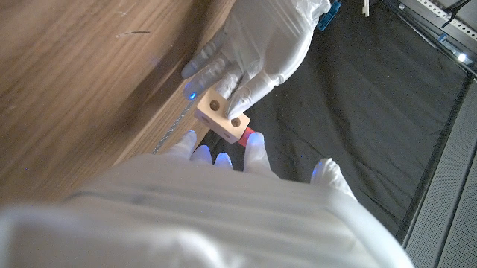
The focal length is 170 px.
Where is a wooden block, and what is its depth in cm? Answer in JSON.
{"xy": [209, 114], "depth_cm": 19.0}
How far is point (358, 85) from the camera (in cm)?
71.5
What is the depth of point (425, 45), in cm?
77.3
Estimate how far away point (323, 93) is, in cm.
69.7
